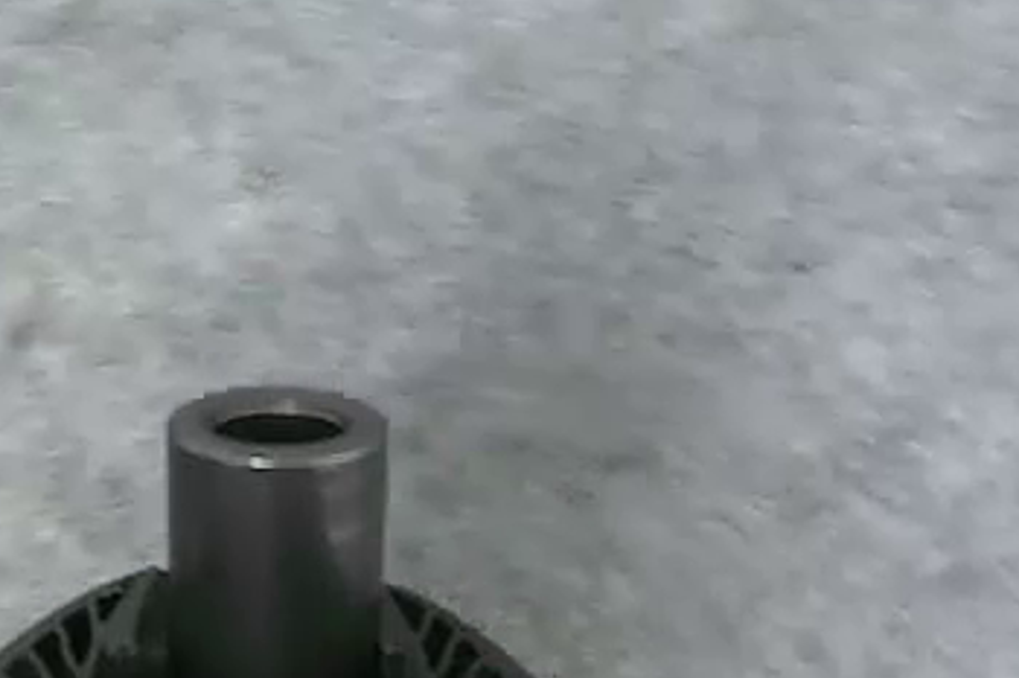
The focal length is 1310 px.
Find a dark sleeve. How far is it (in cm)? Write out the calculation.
Location: (278, 528)
Opposite edges: (173, 609), (379, 609)
Size in pixels = 379 - 173 = 206 px
Real size ≈ 1.9 cm
Depth = focal length * real size / size in pixels = 1310 * 1.9 / 206 = 12.1 cm
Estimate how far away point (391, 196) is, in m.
0.254
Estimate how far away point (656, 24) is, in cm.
27.1
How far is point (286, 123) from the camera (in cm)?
25.9
